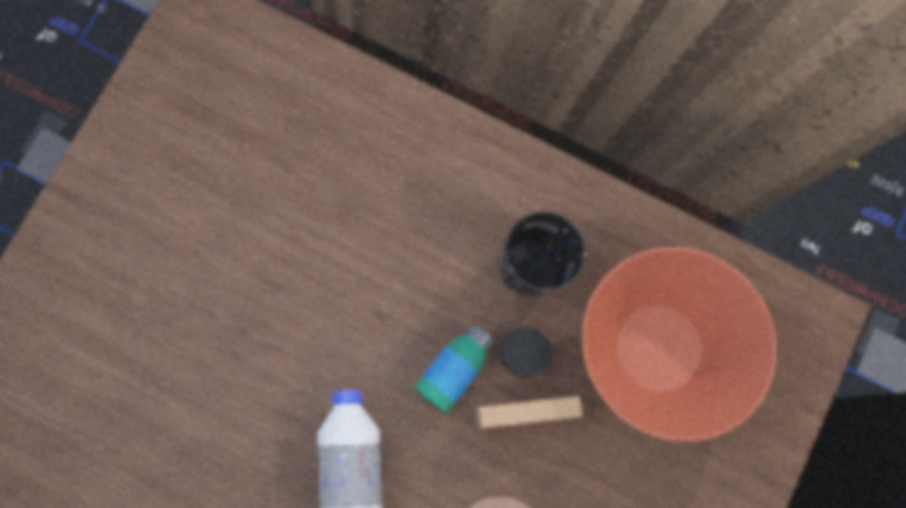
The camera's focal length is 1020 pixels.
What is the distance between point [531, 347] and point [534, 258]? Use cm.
9.9
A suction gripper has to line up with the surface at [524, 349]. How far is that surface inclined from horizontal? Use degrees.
0
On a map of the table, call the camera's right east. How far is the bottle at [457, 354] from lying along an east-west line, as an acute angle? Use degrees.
52
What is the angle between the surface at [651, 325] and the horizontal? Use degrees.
0
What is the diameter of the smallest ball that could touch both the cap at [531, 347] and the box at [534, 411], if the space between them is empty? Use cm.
2.7
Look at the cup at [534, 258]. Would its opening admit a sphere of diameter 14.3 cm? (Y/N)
N.
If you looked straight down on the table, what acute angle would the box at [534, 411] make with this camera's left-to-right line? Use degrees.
7
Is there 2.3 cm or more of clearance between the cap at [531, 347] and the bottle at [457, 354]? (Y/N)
N.
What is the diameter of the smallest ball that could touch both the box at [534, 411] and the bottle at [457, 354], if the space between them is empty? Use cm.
2.1
